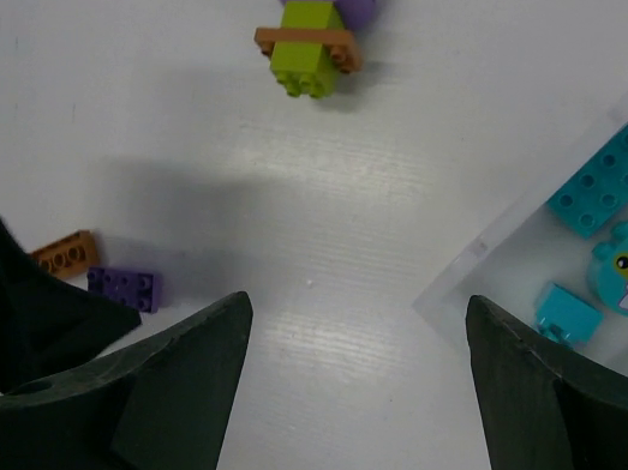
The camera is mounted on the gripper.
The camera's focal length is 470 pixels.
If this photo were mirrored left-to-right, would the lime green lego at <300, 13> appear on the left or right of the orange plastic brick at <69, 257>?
Left

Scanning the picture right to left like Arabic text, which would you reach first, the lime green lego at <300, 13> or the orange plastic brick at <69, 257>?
The lime green lego

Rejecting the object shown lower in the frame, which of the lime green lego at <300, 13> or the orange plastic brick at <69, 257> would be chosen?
The lime green lego

